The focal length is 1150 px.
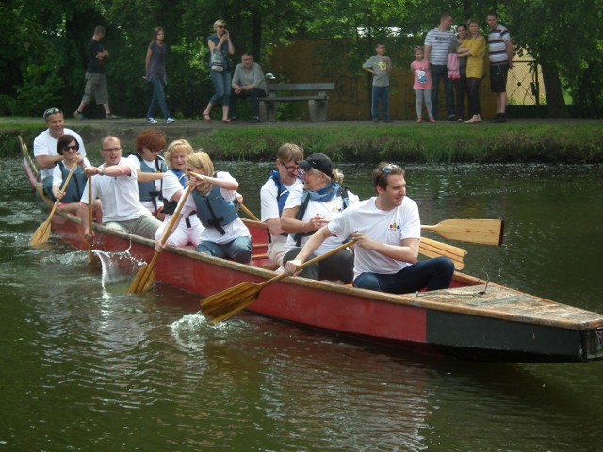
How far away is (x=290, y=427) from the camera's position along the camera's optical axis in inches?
256

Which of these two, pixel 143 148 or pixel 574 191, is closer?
pixel 143 148

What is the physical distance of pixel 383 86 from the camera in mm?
19828

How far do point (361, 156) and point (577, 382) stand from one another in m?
11.0

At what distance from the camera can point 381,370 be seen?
7516 mm

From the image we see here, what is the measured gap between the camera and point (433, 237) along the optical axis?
1209 centimetres

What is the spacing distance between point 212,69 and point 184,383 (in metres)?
12.8

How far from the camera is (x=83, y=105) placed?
2152 cm

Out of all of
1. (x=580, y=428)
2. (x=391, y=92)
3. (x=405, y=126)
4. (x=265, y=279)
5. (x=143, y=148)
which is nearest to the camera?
(x=580, y=428)

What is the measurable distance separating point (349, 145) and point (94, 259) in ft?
25.0

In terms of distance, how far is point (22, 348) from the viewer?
8.06 m

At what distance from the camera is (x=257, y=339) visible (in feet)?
27.3

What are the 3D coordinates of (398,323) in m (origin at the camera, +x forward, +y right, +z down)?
(7.58, 0.64, 0.64)

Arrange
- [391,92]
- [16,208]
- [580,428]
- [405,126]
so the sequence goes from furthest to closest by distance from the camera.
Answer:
[391,92] > [405,126] > [16,208] > [580,428]

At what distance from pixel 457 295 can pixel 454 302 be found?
23 centimetres

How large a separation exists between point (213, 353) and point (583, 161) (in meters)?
10.7

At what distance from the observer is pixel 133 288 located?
9.79 meters

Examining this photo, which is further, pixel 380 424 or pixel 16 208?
pixel 16 208

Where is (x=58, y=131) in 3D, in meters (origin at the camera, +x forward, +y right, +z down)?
(12.84, -2.70, -1.05)

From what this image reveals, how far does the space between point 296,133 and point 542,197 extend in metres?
5.11

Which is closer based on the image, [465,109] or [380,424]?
[380,424]

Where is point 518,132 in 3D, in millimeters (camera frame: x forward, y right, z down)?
(17812, 3357, -1449)

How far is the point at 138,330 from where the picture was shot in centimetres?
855
